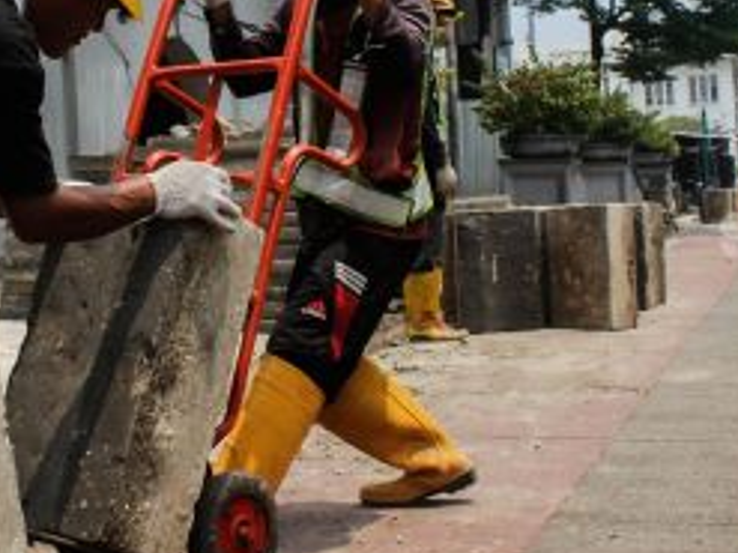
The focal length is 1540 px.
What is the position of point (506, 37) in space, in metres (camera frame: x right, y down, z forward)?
(3.56, -6.25, 40.54)

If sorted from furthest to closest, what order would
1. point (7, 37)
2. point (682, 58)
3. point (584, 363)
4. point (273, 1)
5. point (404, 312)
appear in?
point (682, 58), point (273, 1), point (404, 312), point (584, 363), point (7, 37)

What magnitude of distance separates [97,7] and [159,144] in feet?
27.3

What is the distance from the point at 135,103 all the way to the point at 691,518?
197cm

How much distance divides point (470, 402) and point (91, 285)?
11.9ft

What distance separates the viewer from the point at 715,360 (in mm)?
8443

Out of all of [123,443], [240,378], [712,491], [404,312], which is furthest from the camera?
[404,312]

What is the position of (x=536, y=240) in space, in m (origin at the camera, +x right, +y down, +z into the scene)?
(1.06, -0.23, 9.98)

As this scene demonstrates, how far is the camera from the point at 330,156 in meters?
4.23

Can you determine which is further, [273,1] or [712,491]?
[273,1]

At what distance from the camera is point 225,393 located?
354 centimetres

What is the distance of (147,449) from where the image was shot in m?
3.36

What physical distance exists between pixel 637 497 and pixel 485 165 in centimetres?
1860

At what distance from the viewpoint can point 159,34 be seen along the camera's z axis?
166 inches

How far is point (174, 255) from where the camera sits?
11.2ft

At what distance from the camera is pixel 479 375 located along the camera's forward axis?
7908 millimetres

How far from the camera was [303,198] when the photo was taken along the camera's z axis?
4376 millimetres

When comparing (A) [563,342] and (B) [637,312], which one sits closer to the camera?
(A) [563,342]

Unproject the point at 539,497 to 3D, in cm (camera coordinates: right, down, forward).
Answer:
(52, 69, 488)

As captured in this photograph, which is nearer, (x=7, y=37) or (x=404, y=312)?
(x=7, y=37)

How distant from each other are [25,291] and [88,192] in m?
7.42

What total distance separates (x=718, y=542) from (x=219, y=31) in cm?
200

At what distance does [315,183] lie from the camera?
4319mm
